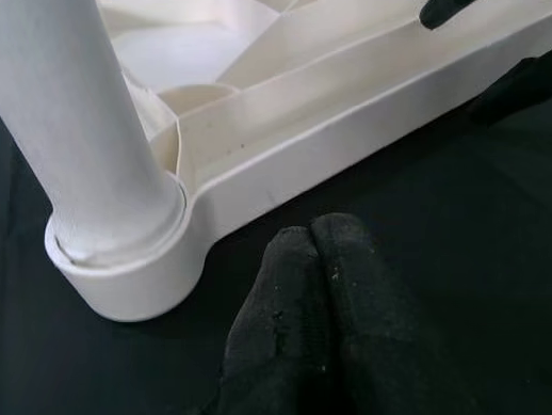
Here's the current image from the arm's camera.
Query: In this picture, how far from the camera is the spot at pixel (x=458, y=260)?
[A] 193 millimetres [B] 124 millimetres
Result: A
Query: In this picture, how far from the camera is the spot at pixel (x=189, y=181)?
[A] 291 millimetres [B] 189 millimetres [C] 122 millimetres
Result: B
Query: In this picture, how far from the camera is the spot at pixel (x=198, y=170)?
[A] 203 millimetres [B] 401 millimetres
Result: A
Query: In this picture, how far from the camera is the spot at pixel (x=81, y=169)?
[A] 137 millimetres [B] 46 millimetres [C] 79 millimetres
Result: A
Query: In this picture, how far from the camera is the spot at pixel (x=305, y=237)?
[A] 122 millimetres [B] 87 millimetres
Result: B
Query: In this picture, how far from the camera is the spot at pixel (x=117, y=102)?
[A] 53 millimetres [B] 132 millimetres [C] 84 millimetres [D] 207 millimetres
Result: B
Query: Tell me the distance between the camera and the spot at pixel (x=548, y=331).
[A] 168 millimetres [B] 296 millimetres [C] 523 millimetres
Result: A
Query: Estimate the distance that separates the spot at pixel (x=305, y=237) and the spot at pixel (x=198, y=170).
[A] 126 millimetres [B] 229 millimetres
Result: A
